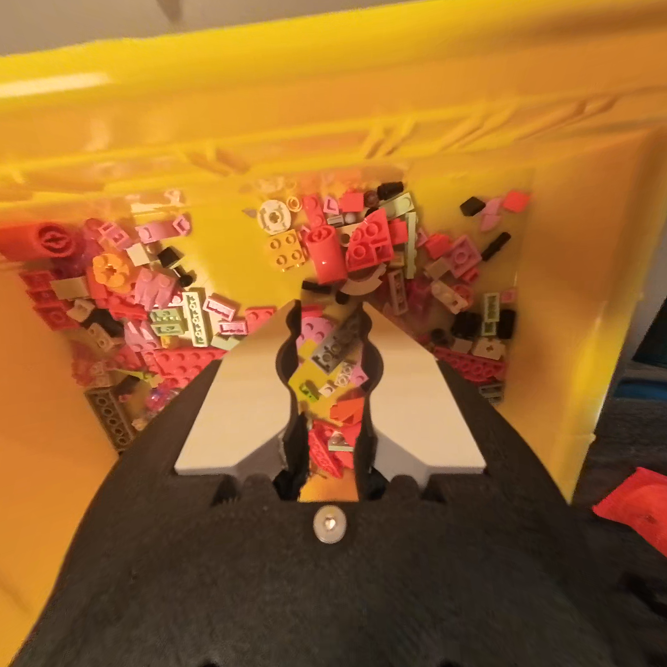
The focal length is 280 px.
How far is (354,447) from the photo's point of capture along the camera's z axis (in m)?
0.18

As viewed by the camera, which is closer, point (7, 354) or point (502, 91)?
point (502, 91)

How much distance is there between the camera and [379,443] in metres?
0.07

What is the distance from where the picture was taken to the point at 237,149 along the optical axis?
6.8cm

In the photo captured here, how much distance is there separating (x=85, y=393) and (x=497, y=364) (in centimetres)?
25.2

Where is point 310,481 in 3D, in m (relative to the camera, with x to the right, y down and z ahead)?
(-0.017, 0.106, 0.201)

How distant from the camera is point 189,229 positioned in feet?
0.46

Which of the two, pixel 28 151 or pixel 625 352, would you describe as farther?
pixel 625 352

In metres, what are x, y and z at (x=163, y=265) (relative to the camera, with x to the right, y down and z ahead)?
(-0.087, -0.034, 0.142)

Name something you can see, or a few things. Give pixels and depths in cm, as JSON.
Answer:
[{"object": "yellow square plate", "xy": [287, 249], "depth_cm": 13.7}, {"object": "red cylinder", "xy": [324, 256], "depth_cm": 13.3}, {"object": "grey plate", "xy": [335, 346], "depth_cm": 16.3}, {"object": "yellow bin", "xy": [324, 126], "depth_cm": 6.2}, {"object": "pink plate", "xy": [314, 330], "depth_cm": 16.0}]

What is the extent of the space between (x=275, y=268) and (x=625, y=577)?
2.10m

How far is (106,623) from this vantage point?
4.0 centimetres

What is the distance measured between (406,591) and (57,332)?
20.7 centimetres

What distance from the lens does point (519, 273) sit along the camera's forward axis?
0.15 metres

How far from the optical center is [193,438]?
0.07 meters

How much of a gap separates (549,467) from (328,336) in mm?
137

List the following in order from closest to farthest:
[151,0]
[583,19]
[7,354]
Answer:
[583,19] < [151,0] < [7,354]

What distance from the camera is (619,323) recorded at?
0.11 m
